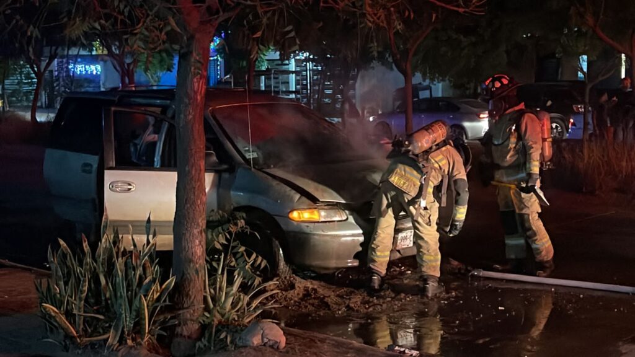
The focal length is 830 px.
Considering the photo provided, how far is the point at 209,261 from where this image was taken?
6309 mm

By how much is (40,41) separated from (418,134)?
1651 cm

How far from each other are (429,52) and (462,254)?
13405 mm

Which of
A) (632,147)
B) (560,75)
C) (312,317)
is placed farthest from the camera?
(560,75)

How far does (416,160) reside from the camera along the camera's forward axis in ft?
21.7

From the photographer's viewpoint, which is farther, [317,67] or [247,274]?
[317,67]

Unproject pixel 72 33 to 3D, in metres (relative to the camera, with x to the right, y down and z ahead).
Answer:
(-1.75, -1.03, 5.89)

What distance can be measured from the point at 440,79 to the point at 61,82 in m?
14.6

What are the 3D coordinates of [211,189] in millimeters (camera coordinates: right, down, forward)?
(-906, 98, 7043)

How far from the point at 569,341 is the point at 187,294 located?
2600 millimetres

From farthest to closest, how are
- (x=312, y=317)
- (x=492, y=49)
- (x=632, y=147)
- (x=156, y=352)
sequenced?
(x=492, y=49) > (x=632, y=147) > (x=312, y=317) > (x=156, y=352)

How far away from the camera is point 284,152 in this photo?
7.34 m

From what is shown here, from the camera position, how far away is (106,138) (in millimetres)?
7484

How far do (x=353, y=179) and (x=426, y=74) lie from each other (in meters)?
17.7

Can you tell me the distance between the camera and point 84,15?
579cm

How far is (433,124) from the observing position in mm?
6801

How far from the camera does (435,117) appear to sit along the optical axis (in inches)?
880

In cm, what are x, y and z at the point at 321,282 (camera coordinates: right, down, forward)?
(4, 91, 722)

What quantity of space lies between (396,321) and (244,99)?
273 cm

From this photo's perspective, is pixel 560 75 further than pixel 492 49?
Yes

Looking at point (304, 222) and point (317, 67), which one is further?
point (317, 67)

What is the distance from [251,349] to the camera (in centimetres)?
500

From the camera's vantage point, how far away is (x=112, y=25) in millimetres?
6941
